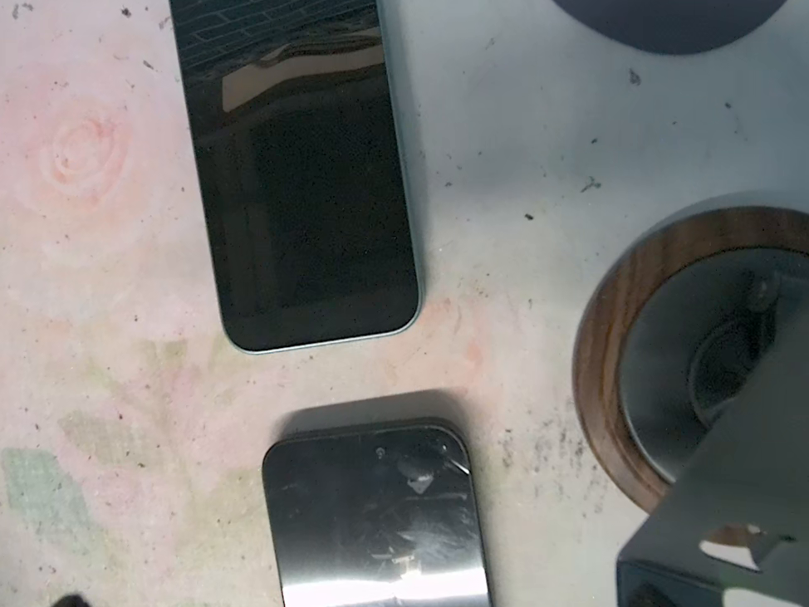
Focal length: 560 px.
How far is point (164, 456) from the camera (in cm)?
21.2
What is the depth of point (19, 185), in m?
0.22
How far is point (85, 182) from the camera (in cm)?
21.3
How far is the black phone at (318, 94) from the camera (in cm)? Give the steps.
Actual size ≈ 7.0 cm
Edges: (189, 114), (390, 83)
Size in pixels = sqrt((390 - 189)^2 + (114 - 83)^2) = 203 px
Distance = focal length * actual size / size in pixels = 560 * 7.0 / 203 = 19.3 cm
